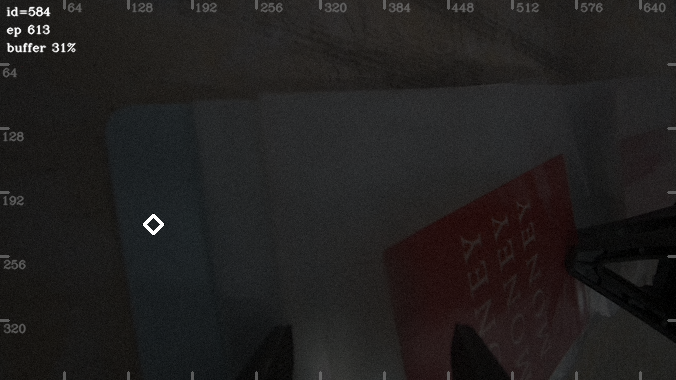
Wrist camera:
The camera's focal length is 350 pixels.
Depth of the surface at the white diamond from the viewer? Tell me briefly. Around 3.2 inches.
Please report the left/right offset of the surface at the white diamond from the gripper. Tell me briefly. Just about 2.1 inches to the left.
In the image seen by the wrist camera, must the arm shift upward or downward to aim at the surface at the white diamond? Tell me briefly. Up, in its own frame.
